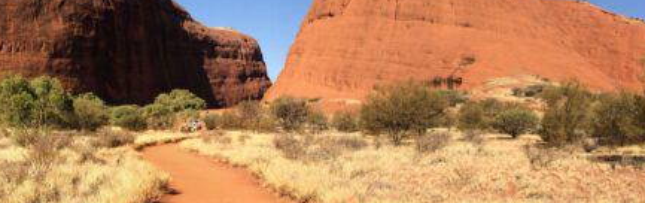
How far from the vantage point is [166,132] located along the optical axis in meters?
38.0

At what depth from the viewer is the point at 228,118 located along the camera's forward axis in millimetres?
43299

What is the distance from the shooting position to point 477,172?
13733mm

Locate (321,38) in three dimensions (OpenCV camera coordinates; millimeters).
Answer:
(108, -9503, 78688)

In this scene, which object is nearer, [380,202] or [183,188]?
[380,202]

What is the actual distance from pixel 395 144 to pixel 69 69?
200 ft

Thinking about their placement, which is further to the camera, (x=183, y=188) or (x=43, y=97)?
(x=43, y=97)

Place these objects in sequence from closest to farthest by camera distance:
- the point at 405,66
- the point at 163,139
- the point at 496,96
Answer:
the point at 163,139 → the point at 496,96 → the point at 405,66

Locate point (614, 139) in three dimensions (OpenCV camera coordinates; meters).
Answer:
(13.68, 1.79, 23.08)

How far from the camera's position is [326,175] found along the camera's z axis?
1206 cm

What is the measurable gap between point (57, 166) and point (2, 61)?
221 ft

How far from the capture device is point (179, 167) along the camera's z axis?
16022 mm

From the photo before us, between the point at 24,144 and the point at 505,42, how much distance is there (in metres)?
67.9

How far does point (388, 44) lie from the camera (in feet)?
244

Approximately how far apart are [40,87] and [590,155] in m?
36.2

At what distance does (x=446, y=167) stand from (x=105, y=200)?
9.43 m

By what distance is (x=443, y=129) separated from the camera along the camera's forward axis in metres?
39.8

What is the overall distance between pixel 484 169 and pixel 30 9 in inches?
2952

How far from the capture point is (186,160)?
18607mm

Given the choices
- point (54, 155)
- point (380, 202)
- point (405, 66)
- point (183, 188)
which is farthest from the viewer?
point (405, 66)

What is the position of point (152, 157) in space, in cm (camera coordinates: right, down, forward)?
(-633, 215, 1975)

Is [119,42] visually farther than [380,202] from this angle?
Yes

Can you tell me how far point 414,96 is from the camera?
26785 millimetres
